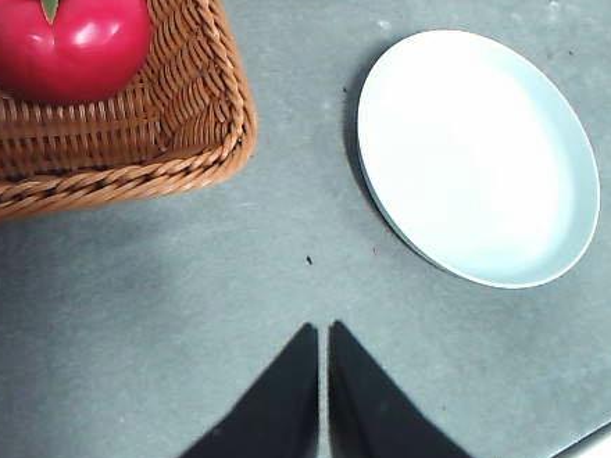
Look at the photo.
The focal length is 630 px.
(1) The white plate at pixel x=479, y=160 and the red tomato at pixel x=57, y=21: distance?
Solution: 28.1 cm
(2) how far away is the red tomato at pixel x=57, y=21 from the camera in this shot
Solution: 27.6 cm
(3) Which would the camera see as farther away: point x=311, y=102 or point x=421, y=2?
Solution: point x=421, y=2
